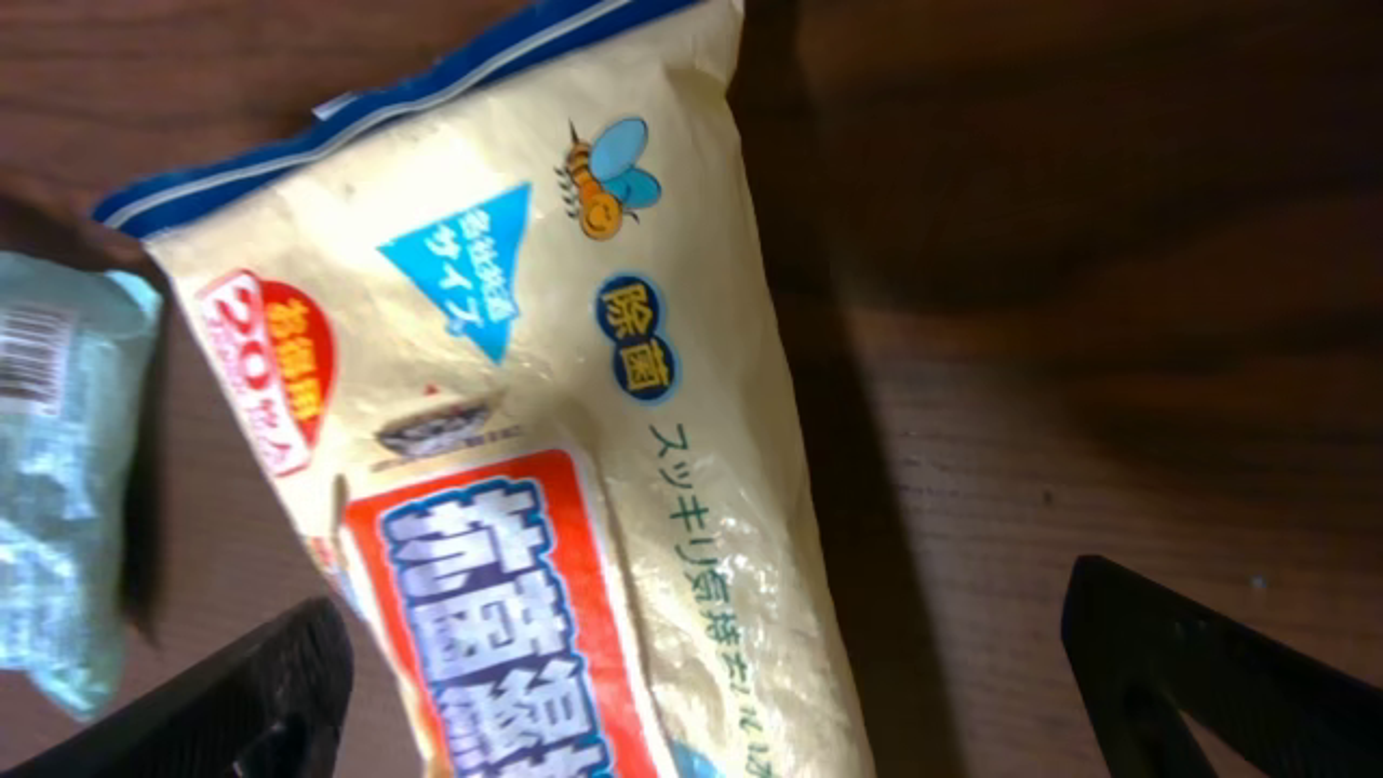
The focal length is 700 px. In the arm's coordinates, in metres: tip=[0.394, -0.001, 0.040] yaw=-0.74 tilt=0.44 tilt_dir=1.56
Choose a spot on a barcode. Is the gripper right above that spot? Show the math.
Barcode: pixel (35, 327)
Going straight down, the gripper lands at: (720, 590)
Gap right in the image ≈ -0.178 m
Gap up in the image ≈ 0.041 m
Image right, in the arm's axes = (cos(yaw), sin(yaw)) = (cos(-0.74), sin(-0.74)) = (0.738, -0.674)
Image up, in the arm's axes = (-sin(yaw), cos(yaw)) = (0.674, 0.738)
Move = gap right × image right + gap up × image up = -0.178 × (0.738, -0.674) + 0.041 × (0.674, 0.738) = (-0.104, 0.150) m
Target = tip + move = (0.394, -0.001) + (-0.104, 0.150) = (0.290, 0.149) m
Distance to move = √((-0.104)² + 0.150²) = 0.183 m
Lined up (within 0.02 m)? 0.183 ≥ 0.02, so no
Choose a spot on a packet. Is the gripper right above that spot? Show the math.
Packet: pixel (78, 316)
Going straight down, the gripper lands at: (720, 590)
Gap right in the image ≈ -0.172 m
Gap up in the image ≈ 0.043 m
Image right, in the arm's axes = (cos(yaw), sin(yaw)) = (cos(-0.74), sin(-0.74)) = (0.738, -0.674)
Image up, in the arm's axes = (-sin(yaw), cos(yaw)) = (0.674, 0.738)
Move = gap right × image right + gap up × image up = -0.172 × (0.738, -0.674) + 0.043 × (0.674, 0.738) = (-0.098, 0.148) m
Target = tip + move = (0.394, -0.001) + (-0.098, 0.148) = (0.296, 0.147) m
Distance to move = √((-0.098)² + 0.148²) = 0.178 m
Lined up (within 0.02 m)? 0.178 ≥ 0.02, so no
